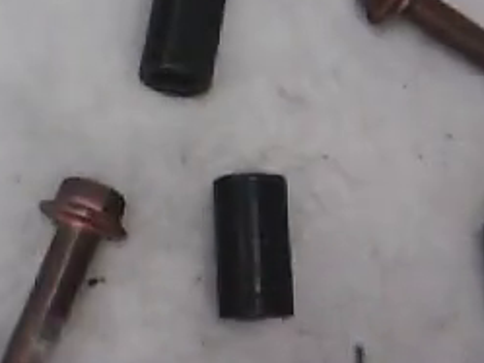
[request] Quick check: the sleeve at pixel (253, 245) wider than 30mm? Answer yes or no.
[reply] No.
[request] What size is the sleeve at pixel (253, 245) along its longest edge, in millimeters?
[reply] About 34mm.
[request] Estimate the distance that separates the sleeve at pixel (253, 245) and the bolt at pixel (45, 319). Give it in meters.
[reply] About 0.050m.
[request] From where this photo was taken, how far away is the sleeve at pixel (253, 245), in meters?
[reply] About 0.219m.
